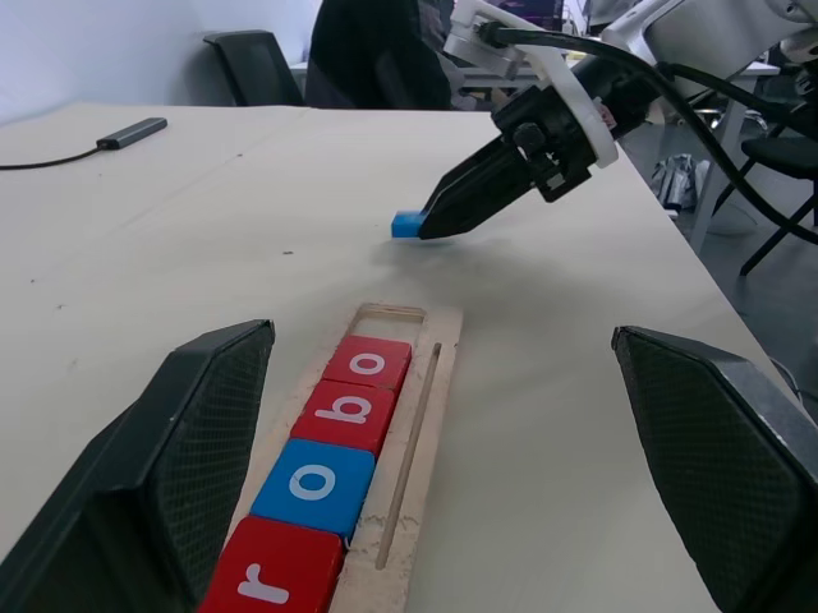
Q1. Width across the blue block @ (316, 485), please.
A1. I'd say 3.2cm.

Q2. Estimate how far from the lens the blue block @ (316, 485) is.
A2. 16.3cm, roughly.

